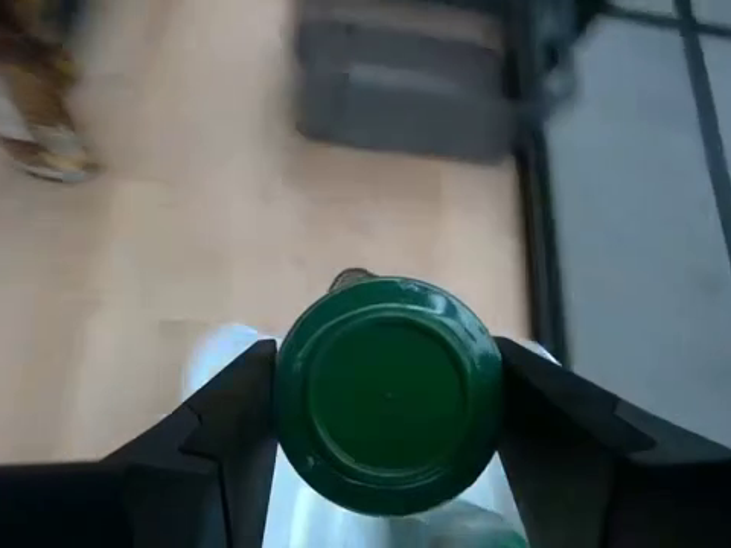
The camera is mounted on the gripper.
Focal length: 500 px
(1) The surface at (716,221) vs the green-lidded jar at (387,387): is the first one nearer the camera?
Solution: No.
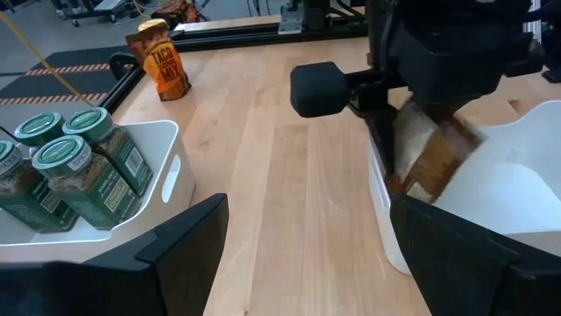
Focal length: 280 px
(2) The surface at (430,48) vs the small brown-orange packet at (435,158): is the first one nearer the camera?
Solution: Yes.
